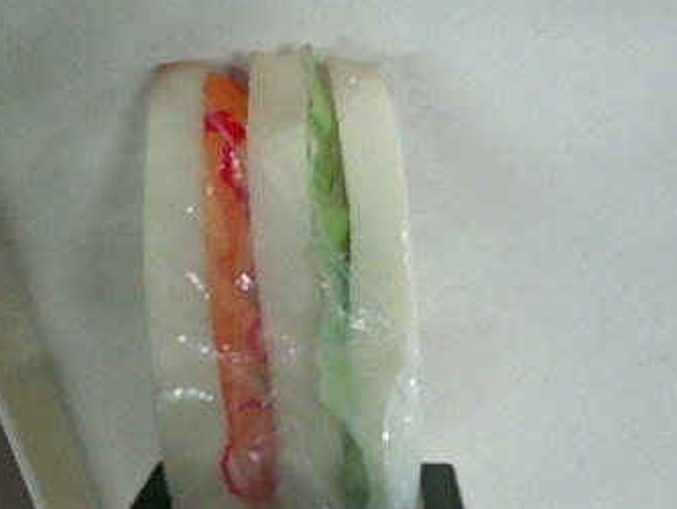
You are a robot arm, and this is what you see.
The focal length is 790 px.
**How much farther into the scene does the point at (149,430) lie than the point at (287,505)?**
6.1 cm

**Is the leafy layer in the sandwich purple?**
No, it's green.

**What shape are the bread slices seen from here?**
Long, slightly curved strips.

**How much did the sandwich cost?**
The photo doesn't show what the sandwich cost.

